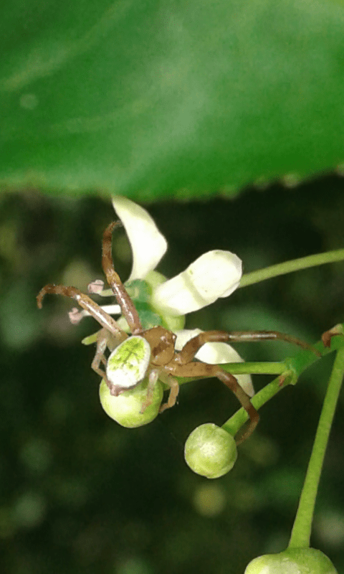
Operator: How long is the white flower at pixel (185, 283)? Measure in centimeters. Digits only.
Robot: 1.2
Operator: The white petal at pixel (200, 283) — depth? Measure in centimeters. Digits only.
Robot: 5.2
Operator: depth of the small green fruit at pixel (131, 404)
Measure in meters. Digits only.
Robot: 0.046
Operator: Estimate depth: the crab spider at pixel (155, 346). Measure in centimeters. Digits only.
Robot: 5.1
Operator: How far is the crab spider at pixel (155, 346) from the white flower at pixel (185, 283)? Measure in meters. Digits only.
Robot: 0.004
